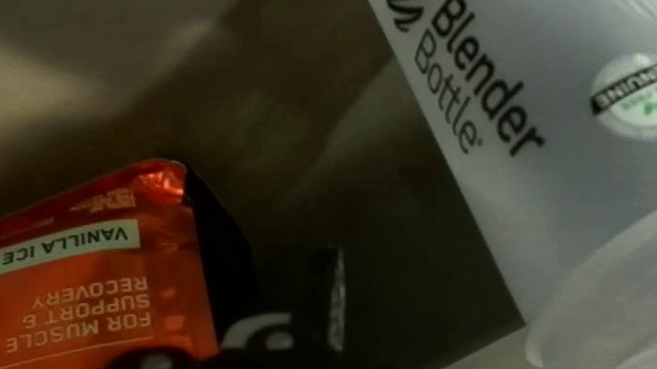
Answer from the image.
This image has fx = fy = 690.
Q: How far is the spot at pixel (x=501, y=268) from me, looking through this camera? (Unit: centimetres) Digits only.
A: 17.7
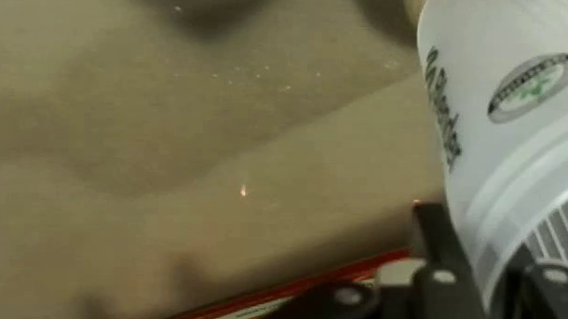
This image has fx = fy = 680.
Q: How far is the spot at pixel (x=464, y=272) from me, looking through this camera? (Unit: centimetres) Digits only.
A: 13.1
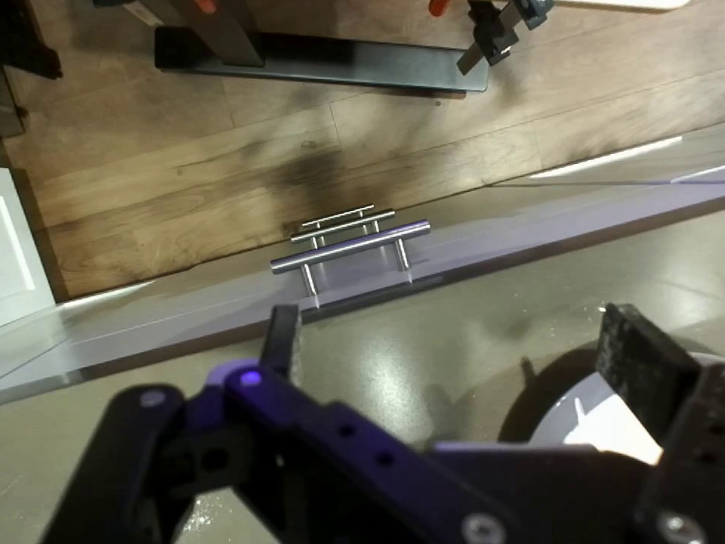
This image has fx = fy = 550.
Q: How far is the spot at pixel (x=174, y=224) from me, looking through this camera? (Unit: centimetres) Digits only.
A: 137.6
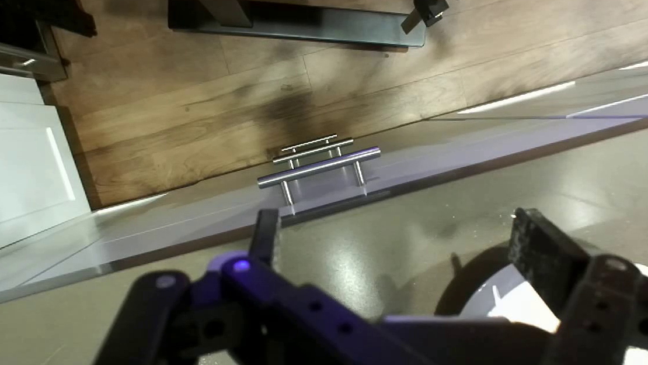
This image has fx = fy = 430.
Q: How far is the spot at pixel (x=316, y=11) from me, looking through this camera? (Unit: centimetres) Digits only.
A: 129.2
